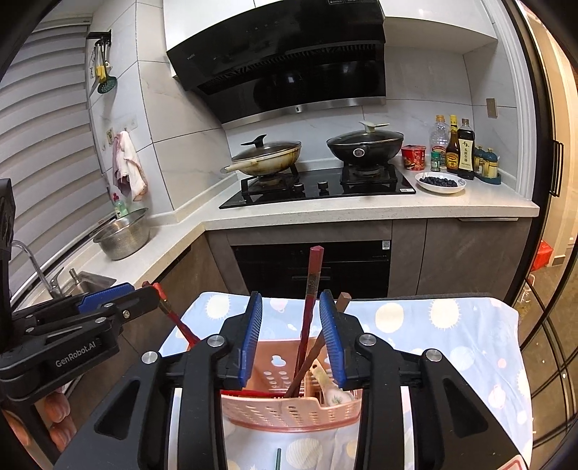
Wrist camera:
- Depth order question: does the spot at (360,322) come after the spot at (373,280) going away from the camera? Answer yes or no.
= no
- I'd like the distance from the camera to the spot at (414,165). Report lengths in inches. Just the number.
= 34.9
- Pick the nearer of the spot at (307,400) and the spot at (357,203).
= spot at (307,400)
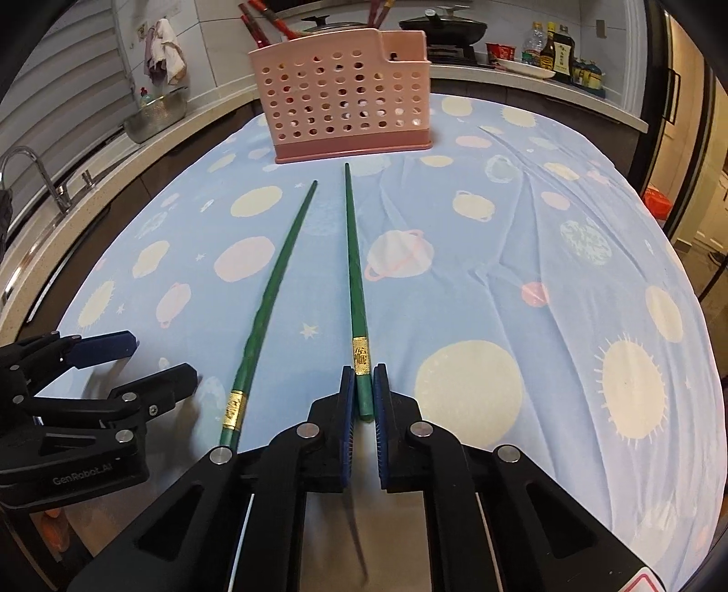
- Depth order question: does the spot at (478,177) come after the spot at (262,397) going away from the camera? Answer yes or no.
= yes
- I'd like the distance from the camera to the spot at (269,219). Report lengths in inches. Just the number.
= 8.5
- Pick the nearer of the spot at (370,182) and the spot at (452,429).
= spot at (452,429)
